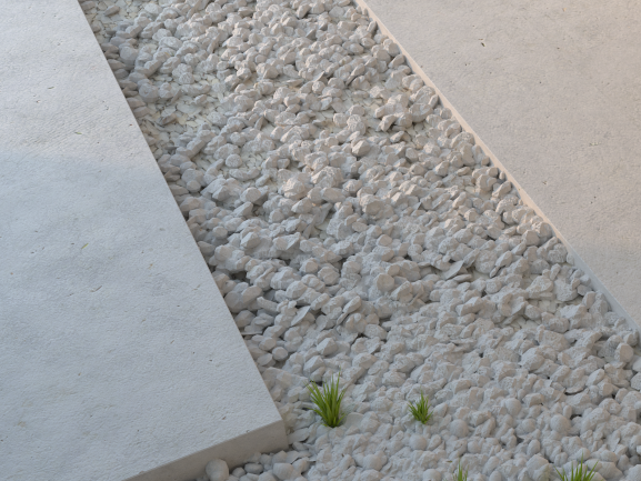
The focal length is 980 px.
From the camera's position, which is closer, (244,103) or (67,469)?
(67,469)

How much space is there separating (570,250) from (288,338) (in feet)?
2.38

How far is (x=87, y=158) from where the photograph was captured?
269 centimetres

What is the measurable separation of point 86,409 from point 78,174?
30.9 inches

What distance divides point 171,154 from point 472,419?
1.24 metres

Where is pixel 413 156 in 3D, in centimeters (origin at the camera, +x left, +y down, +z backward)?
(-26, -23, -273)

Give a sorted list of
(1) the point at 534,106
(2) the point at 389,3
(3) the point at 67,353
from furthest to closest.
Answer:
(2) the point at 389,3
(1) the point at 534,106
(3) the point at 67,353

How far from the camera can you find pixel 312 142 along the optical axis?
276 centimetres

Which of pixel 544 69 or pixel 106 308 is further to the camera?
pixel 544 69

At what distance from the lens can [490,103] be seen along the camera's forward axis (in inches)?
111

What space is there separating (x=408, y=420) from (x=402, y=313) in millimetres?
326

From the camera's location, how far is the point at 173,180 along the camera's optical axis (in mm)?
2766

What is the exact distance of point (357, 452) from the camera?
79.1 inches

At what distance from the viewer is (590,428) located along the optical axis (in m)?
2.01

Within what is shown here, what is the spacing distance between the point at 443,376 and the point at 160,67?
1499mm

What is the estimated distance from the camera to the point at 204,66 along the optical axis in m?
3.13

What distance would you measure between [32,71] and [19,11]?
348 mm

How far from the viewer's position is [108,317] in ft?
7.42

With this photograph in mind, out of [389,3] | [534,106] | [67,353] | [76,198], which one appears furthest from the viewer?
[389,3]

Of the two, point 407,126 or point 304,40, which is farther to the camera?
point 304,40

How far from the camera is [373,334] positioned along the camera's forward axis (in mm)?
2263

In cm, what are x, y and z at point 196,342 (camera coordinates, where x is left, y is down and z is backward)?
(27, 23, -218)

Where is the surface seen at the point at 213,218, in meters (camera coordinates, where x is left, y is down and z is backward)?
(0.27, -0.05, -2.56)
